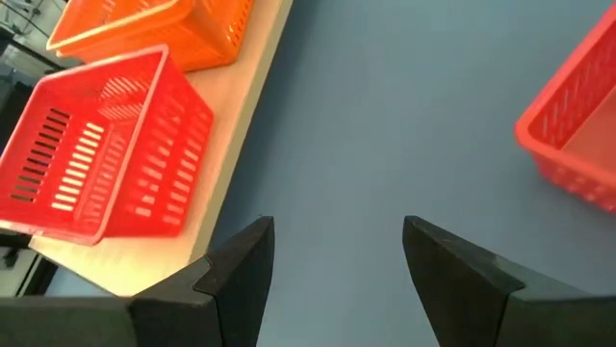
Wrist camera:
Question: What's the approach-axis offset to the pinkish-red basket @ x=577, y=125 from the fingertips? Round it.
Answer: Roughly 0.06 meters.

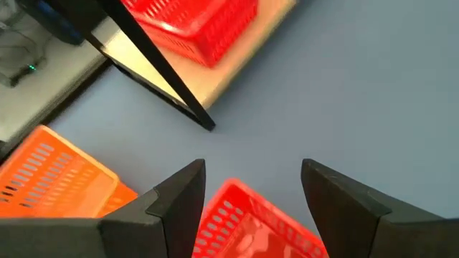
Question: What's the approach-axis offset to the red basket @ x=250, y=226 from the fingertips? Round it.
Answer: Roughly 0.07 meters.

